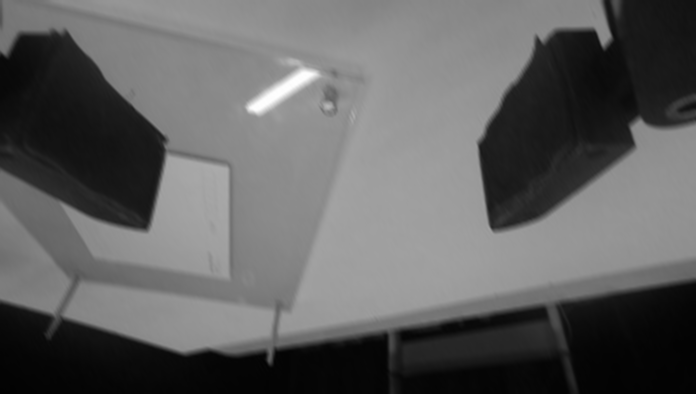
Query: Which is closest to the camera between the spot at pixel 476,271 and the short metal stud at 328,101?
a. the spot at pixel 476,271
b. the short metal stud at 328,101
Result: b. the short metal stud at 328,101
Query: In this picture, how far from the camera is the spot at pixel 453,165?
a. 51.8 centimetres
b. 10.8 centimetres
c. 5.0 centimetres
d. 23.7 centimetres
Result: d. 23.7 centimetres
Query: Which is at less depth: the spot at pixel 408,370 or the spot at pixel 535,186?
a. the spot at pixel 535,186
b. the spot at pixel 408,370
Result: a. the spot at pixel 535,186
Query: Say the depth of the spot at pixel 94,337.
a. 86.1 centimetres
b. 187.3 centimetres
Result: a. 86.1 centimetres
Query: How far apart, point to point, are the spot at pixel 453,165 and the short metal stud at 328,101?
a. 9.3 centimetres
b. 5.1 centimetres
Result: a. 9.3 centimetres
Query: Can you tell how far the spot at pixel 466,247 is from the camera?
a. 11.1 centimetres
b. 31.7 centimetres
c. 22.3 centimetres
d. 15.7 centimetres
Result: b. 31.7 centimetres
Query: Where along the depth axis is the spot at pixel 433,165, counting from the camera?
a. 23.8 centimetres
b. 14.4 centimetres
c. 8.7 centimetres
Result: a. 23.8 centimetres
